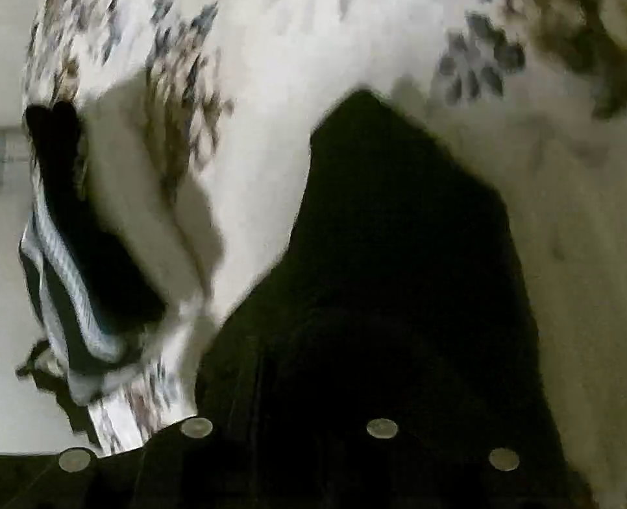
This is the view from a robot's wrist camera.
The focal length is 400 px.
<question>Give me the depth of point [25, 209]. (in cm) Leave out the unit.</question>
<answer>144.9</answer>
<question>For point [487, 155] and point [76, 472], whose distance to the camera is larger?</question>
<answer>point [487, 155]</answer>
<question>Report the point-to-point distance between point [562, 434] and point [25, 209]. (in cm) Leave out the unit.</question>
<answer>189.3</answer>
<question>Camera-to-point [562, 434] range, in cm? Leave out the unit.</question>
<answer>11.5</answer>
